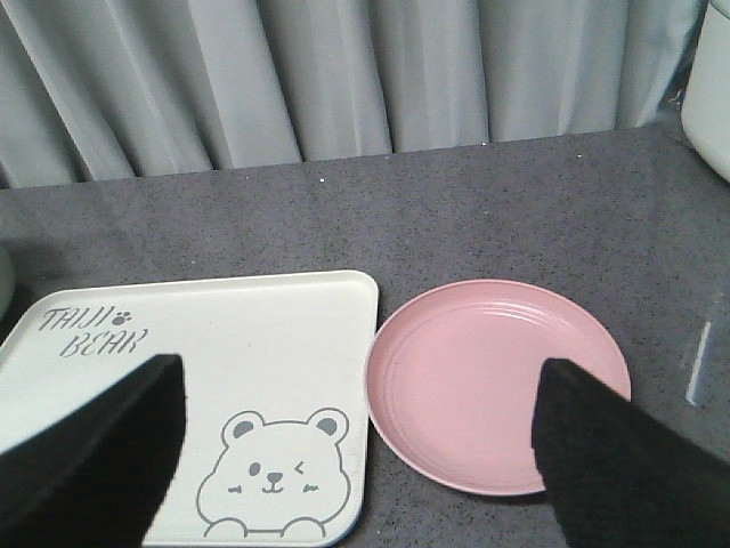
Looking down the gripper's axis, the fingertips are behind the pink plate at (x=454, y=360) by 31 cm.
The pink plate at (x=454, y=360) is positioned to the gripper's right.
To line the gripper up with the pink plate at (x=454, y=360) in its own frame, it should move 8 cm right and 18 cm down.
